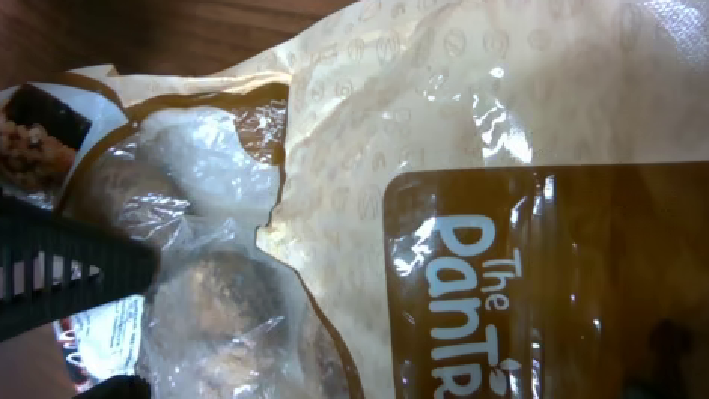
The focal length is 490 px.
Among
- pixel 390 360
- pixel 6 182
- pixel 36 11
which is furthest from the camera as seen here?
pixel 36 11

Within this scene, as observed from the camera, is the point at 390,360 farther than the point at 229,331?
No

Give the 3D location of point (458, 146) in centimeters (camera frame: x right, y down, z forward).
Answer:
(2.2, -1.1, 10.0)

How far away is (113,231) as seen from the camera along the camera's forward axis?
159 mm

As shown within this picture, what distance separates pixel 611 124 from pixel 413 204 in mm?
41

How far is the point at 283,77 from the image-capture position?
138 mm

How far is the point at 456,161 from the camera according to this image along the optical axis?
0.10 metres

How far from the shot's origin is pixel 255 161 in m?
0.14

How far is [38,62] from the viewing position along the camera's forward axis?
0.25 metres

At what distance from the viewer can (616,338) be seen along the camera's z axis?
0.09 m

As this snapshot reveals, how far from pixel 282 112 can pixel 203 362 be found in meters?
0.08

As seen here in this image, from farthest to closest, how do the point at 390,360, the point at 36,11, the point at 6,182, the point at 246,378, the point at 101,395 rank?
1. the point at 36,11
2. the point at 6,182
3. the point at 246,378
4. the point at 390,360
5. the point at 101,395

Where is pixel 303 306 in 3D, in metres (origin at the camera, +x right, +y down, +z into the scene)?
(-0.013, 0.027, 0.125)

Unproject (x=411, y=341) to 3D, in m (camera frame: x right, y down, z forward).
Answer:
(0.012, 0.030, 0.102)

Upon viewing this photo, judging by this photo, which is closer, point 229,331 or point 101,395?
point 101,395

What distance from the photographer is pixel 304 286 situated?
12.3cm

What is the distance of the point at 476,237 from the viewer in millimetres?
96

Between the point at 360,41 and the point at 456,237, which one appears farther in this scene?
the point at 360,41

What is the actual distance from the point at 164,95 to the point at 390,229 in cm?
9.4

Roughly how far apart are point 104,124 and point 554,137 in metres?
0.14

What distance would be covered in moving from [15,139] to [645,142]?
0.18 meters

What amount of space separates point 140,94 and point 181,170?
3.3 centimetres

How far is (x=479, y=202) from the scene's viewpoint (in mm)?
96
